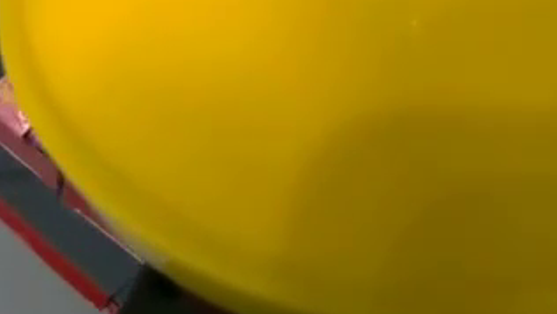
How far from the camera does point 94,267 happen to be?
1158mm

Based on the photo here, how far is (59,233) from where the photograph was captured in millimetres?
1201

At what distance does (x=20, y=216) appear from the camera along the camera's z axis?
1232 millimetres

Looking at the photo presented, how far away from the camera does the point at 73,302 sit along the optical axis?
1.202m

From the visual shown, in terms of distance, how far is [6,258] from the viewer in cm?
126.2
